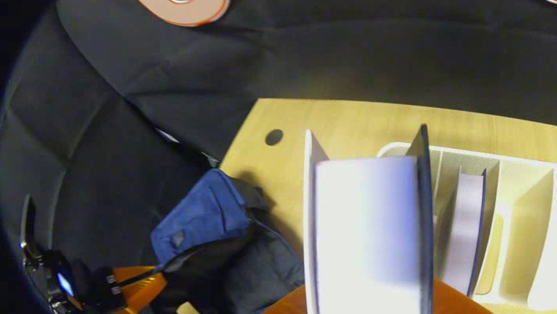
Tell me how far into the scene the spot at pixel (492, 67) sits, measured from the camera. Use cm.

~25.2 cm

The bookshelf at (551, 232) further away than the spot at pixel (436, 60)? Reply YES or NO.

NO

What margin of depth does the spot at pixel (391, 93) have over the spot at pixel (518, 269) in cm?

~27.1 cm

